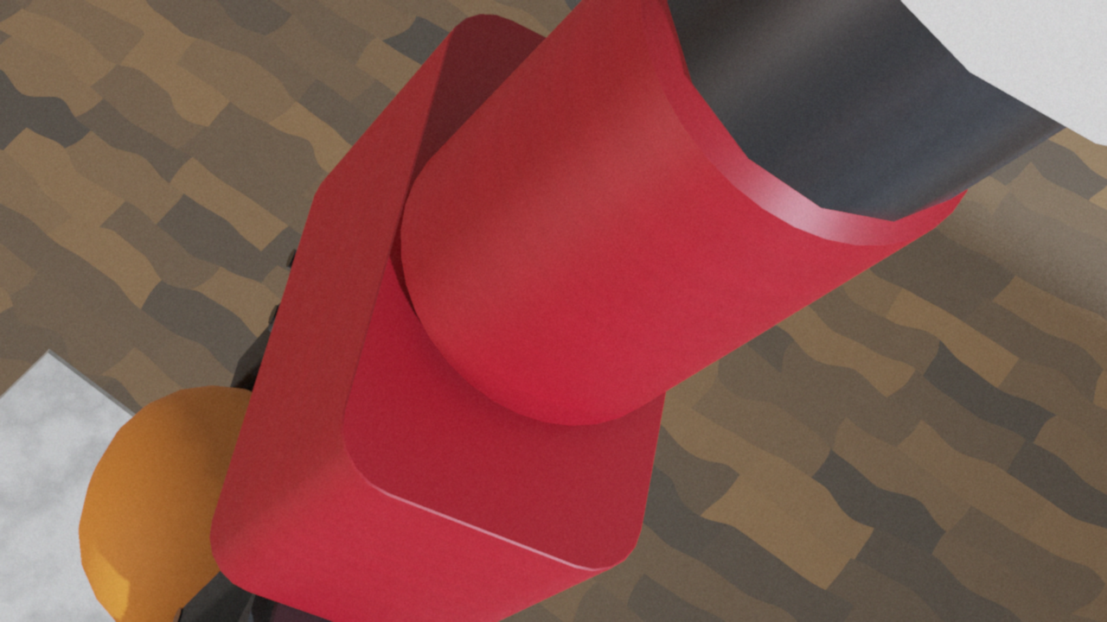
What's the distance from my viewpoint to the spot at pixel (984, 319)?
Approximately 1.67 meters.

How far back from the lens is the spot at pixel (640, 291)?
Approximately 0.22 meters.

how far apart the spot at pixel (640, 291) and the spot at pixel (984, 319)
Approximately 1.51 meters.

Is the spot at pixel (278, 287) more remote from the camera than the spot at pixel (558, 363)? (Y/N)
Y.

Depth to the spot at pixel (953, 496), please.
Approximately 1.58 meters.

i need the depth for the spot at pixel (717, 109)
Approximately 0.19 meters.

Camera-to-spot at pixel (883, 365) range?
Approximately 1.65 meters.

